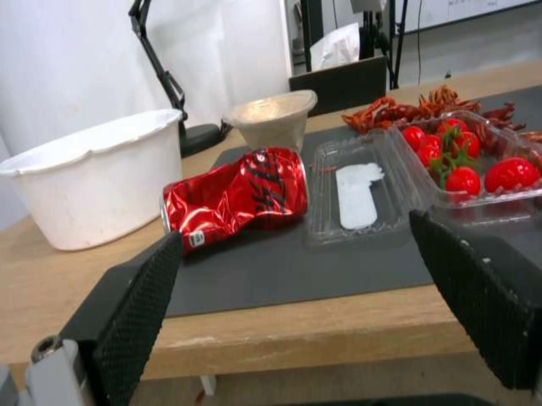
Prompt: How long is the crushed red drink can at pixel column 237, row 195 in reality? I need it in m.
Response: about 0.133m

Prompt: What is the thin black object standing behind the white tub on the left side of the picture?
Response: It is a black desk lamp with a jointed arm.

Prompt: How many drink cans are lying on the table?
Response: Just one.

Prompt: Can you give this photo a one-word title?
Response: Tabletop

